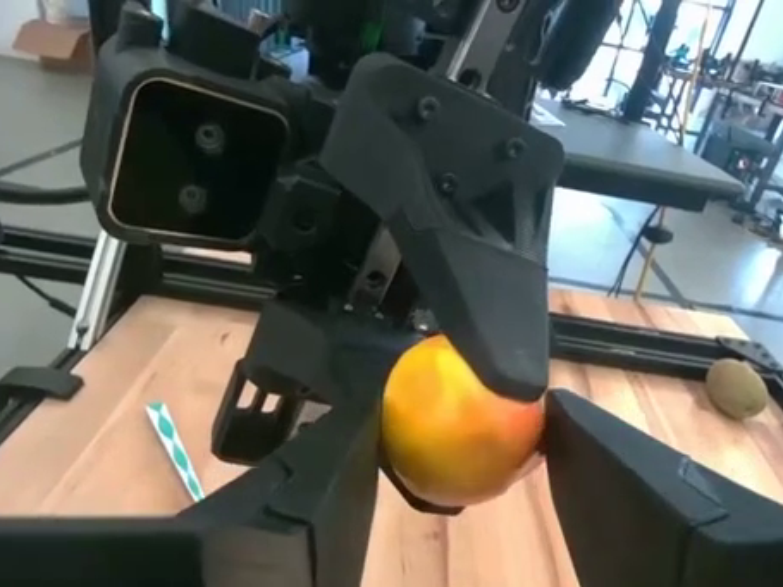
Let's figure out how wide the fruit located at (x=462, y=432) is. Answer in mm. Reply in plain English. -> The fruit located at (x=462, y=432) is roughly 29 millimeters across.
